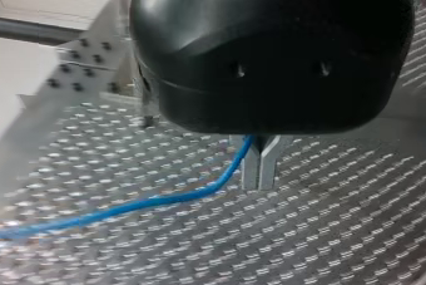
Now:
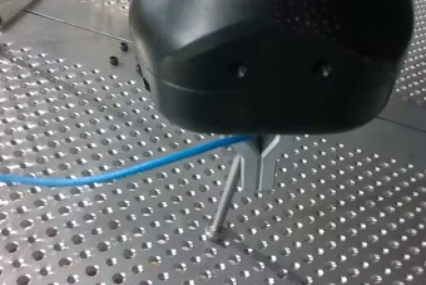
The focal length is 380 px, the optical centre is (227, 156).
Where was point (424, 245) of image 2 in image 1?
out of view
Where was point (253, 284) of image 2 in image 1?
out of view
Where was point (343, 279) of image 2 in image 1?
out of view
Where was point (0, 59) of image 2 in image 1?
[154, 133]
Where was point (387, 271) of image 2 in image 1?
out of view
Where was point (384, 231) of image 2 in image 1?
out of view
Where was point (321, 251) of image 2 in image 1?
out of view
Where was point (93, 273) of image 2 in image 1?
out of view
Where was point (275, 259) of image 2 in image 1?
out of view
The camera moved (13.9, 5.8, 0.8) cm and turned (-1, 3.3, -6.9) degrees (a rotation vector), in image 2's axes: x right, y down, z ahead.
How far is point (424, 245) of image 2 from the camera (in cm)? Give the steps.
Match in image 1: out of view, so can't triangulate
Depth by eye ≈ 35.7 cm
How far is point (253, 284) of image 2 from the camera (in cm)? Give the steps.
Match in image 1: out of view, so can't triangulate
Depth by eye ≈ 29.6 cm
